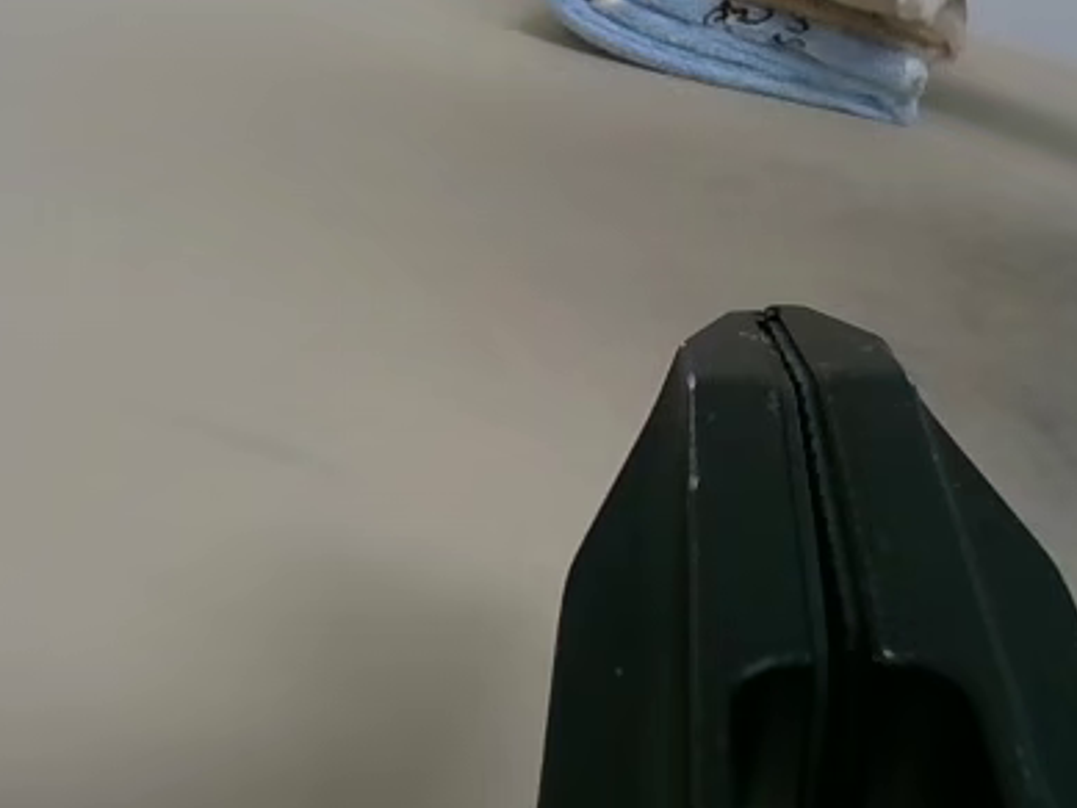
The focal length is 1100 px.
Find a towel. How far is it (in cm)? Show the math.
Location: (671, 29)
Edge pixels: (718, 85), (742, 2)
Size in pixels = √((742 - 718)² + (85 - 2)²) = 86 px
Actual size ≈ 3.3 cm
Distance from the camera = focal length × actual size / size in pixels = 1100 × 3.3 / 86 = 42.2 cm
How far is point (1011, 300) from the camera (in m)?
0.299
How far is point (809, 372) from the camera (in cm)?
7.7
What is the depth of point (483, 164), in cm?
30.4
